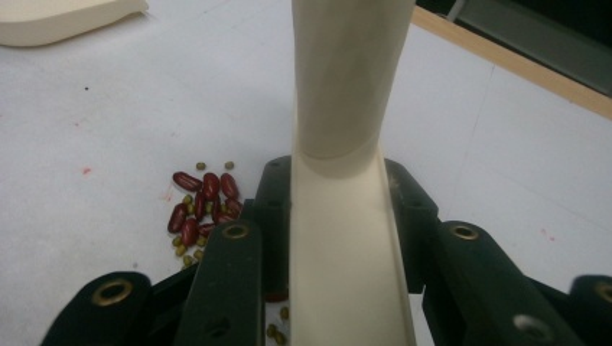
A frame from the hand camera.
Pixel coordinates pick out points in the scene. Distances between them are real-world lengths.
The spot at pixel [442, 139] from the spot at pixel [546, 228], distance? Roughly 88 mm.
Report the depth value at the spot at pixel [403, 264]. Roughly 81 mm.
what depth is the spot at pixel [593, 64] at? Roughly 1299 mm.
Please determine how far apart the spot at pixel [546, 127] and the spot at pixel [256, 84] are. Roughly 252 mm.
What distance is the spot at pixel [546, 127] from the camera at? Roughly 273 mm.
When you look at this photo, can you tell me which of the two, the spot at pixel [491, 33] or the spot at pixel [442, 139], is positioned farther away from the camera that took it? The spot at pixel [491, 33].
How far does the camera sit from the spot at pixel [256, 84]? Roughly 226 mm.
